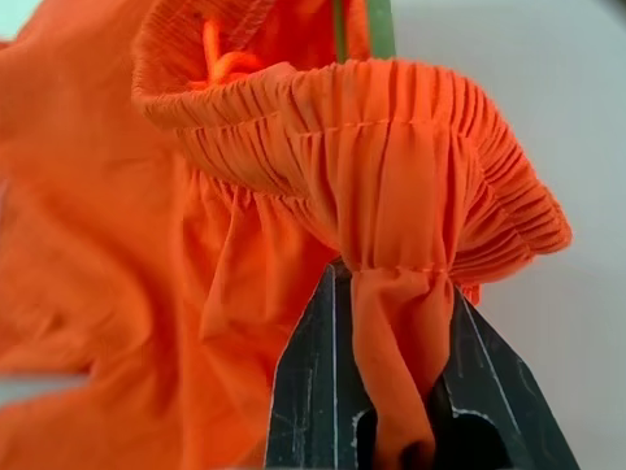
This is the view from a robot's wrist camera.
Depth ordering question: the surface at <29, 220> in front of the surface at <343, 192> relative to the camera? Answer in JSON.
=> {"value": false}
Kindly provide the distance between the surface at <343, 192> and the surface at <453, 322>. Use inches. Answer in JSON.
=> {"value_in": 0.9}
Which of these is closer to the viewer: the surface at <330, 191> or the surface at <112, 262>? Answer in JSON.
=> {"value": "surface at <330, 191>"}
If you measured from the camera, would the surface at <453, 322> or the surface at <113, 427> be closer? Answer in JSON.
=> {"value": "surface at <453, 322>"}
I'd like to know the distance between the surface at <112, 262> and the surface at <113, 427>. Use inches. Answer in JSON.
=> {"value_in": 2.9}
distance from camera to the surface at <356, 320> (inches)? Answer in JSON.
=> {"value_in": 2.6}
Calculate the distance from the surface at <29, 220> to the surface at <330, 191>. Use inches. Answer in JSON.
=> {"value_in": 8.7}
